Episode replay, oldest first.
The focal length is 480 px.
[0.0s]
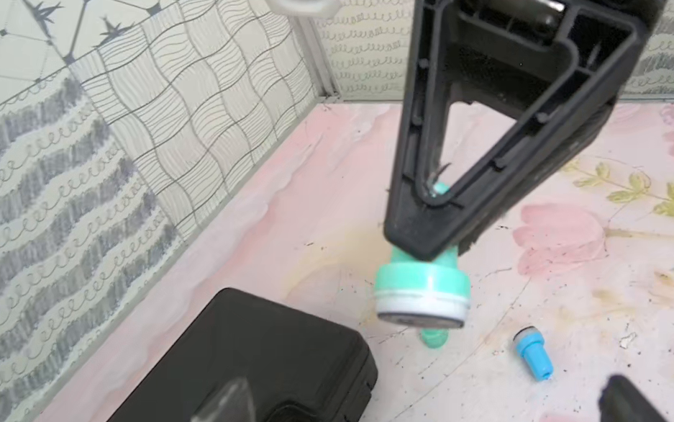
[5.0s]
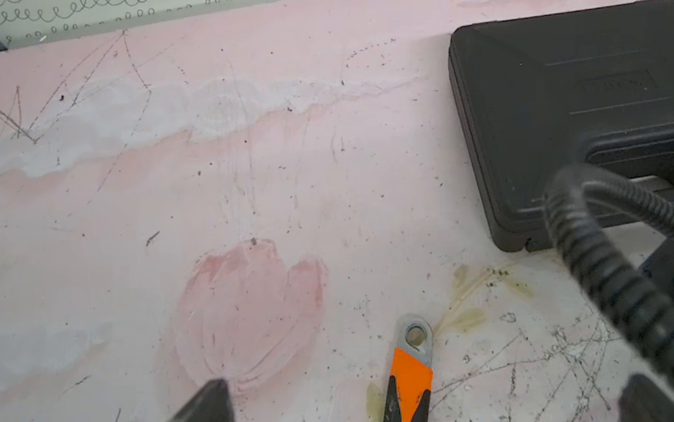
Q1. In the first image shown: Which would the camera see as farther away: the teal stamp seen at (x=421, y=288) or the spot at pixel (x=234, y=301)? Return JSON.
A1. {"estimate": "spot at pixel (x=234, y=301)"}

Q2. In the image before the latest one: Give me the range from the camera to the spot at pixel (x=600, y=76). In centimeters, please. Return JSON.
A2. {"estimate_cm": 10.8}

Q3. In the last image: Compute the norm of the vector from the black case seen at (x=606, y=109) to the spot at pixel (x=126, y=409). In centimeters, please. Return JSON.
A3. {"estimate_cm": 39.0}

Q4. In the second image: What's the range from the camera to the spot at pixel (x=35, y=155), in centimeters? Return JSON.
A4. {"estimate_cm": 49.2}

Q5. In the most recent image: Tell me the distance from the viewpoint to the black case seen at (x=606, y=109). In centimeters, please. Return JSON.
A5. {"estimate_cm": 33.6}

